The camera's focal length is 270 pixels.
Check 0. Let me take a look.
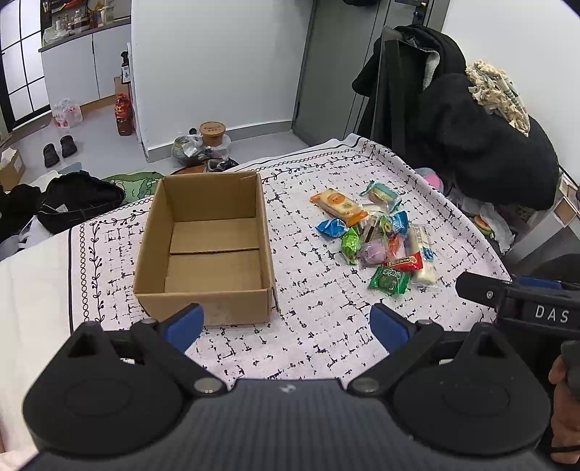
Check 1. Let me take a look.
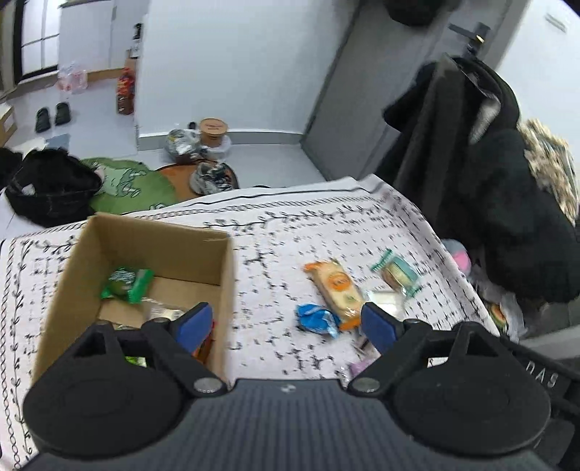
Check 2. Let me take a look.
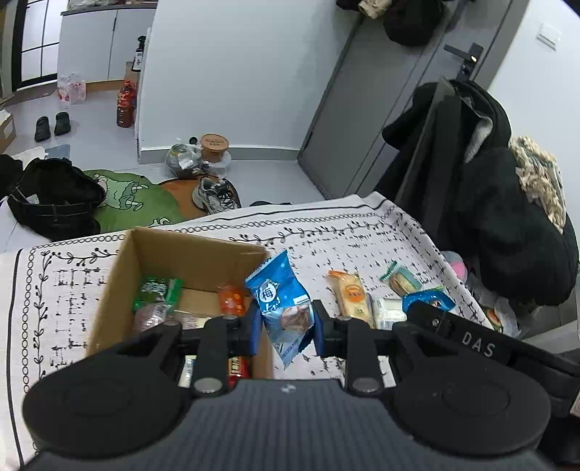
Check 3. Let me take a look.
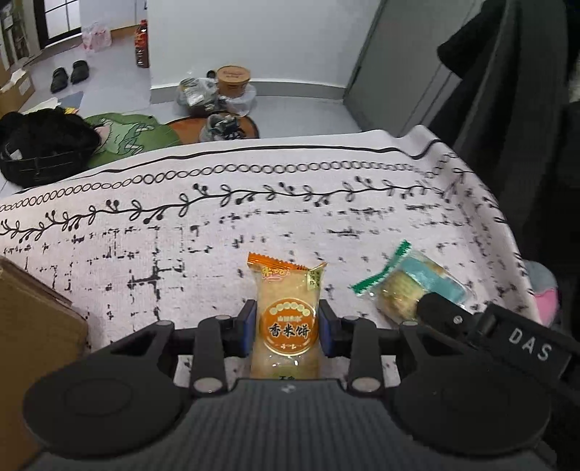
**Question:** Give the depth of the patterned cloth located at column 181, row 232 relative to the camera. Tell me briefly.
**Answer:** It's about 191 mm away.

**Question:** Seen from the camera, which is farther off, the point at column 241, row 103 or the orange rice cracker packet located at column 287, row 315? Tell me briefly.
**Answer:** Probably the point at column 241, row 103.

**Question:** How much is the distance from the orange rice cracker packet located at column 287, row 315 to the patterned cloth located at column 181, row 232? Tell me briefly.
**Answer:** My estimate is 111 mm.

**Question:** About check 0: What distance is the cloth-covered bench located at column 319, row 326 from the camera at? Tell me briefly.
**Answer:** Its depth is about 340 mm.

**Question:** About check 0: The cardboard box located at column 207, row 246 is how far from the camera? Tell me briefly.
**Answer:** Somewhere near 407 mm.

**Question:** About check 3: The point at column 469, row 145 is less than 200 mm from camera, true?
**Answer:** no

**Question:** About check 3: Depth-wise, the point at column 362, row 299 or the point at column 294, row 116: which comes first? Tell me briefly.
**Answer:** The point at column 362, row 299, it seems.

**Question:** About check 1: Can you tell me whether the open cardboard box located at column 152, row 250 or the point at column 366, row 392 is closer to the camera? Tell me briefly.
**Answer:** The point at column 366, row 392 is closer to the camera.

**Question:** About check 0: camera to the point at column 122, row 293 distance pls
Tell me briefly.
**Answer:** Close to 333 mm.

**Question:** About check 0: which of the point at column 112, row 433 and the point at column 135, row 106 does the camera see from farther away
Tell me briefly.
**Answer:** The point at column 135, row 106 is further away.

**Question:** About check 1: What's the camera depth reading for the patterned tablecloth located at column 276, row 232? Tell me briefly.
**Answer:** Depth: 391 mm.

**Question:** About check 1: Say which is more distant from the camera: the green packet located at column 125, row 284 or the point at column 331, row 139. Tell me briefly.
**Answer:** Farther: the point at column 331, row 139

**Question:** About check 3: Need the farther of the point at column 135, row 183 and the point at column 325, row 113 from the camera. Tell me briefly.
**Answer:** The point at column 325, row 113 is further away.

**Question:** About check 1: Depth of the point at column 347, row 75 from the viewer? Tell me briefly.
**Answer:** Roughly 1118 mm from the viewpoint.

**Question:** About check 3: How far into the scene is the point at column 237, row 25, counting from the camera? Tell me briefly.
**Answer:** Looks like 793 mm.

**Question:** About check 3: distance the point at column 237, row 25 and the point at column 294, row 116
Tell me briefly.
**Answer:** Straight line: 477 mm.

